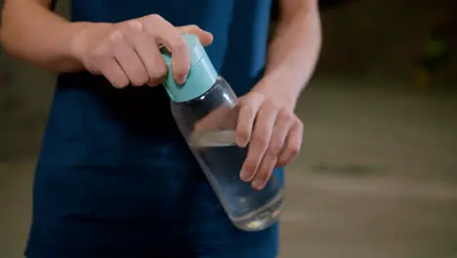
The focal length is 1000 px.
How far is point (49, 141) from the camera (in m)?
1.128
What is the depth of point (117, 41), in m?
0.982
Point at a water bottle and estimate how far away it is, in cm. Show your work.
Position in the image: (218, 140)
Edges: (185, 34), (259, 230)
Size in pixels = √((259 − 185)² + (230 − 34)²) = 210 px
Real size ≈ 22.8 cm
Distance = focal length × real size ÷ size in pixels = 1000 × 22.8 ÷ 210 = 108.6 cm
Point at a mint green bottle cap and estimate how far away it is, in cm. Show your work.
Position in the image: (194, 75)
Edges: (181, 102), (199, 40)
Size in pixels = √((199 − 181)² + (102 − 40)²) = 65 px
Real size ≈ 6.4 cm
Distance = focal length × real size ÷ size in pixels = 1000 × 6.4 ÷ 65 = 98.5 cm
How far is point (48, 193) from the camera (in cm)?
111.5
